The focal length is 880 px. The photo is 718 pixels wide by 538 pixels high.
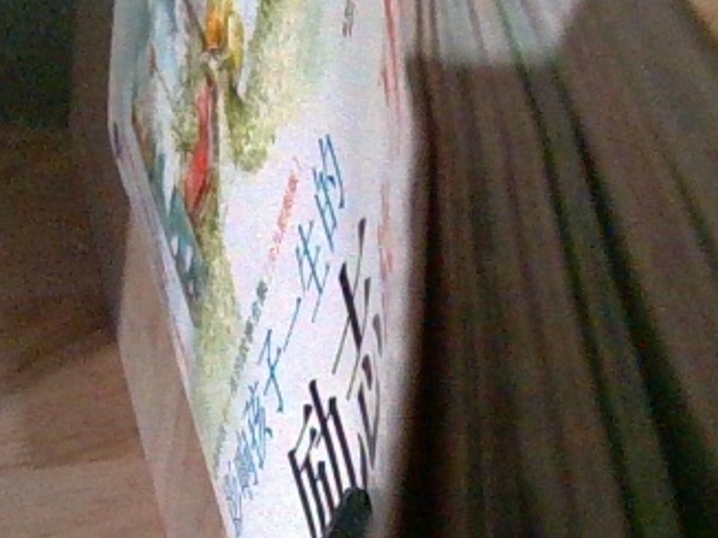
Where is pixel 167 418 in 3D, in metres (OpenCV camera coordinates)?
(-0.055, 0.043, 0.246)

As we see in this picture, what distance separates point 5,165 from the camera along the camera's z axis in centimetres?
36.9

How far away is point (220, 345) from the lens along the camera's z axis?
5.63 inches

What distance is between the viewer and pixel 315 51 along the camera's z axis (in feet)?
0.350

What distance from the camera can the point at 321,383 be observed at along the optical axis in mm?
108

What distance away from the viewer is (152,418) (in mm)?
265

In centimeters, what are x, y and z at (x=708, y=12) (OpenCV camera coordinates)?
(2.8, -2.0, 7.1)

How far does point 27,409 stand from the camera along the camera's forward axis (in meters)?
0.280

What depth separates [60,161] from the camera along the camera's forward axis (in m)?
0.380

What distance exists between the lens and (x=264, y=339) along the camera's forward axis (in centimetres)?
12.5

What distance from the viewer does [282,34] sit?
11.5 centimetres

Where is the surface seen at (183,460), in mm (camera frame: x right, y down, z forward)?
(-48, 52, 234)
